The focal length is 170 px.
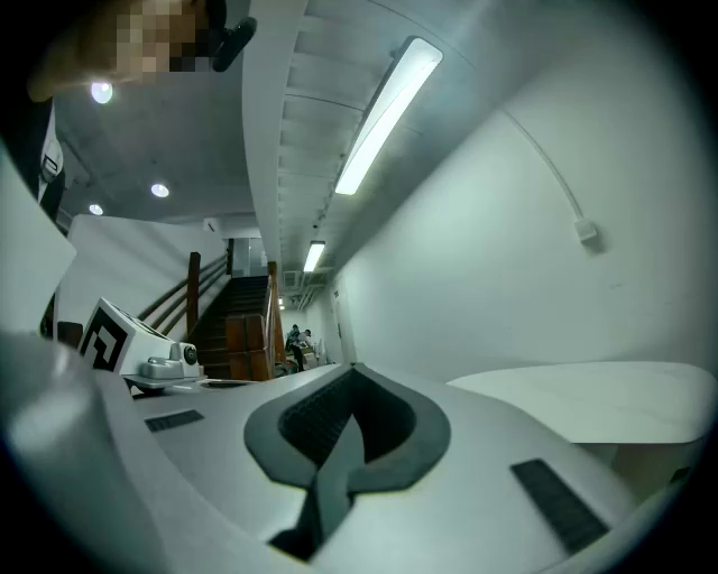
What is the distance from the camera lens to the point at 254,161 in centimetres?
91.8

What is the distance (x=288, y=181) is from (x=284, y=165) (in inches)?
7.97

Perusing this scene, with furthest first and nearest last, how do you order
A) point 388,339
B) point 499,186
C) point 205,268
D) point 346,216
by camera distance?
point 205,268 > point 346,216 > point 388,339 > point 499,186

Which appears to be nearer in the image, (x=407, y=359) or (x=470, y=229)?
(x=470, y=229)

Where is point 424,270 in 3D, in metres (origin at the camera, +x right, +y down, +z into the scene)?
(0.555, -0.108, 1.367)

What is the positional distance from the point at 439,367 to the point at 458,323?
0.450 m

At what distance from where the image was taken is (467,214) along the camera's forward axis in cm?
94.6

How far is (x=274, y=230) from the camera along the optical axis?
188.5 cm

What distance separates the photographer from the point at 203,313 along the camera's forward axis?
2.415 m

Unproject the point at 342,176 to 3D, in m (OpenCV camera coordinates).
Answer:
(-0.118, -0.802, 1.143)

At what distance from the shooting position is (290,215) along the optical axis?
6.614 ft

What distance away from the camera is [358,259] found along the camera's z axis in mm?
2557

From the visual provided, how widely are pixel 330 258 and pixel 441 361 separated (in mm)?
3025

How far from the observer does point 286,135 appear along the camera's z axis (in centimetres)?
99.2

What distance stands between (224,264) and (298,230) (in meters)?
3.361

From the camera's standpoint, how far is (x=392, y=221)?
1.703 m

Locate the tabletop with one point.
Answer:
(606, 398)

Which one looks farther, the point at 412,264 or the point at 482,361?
the point at 412,264
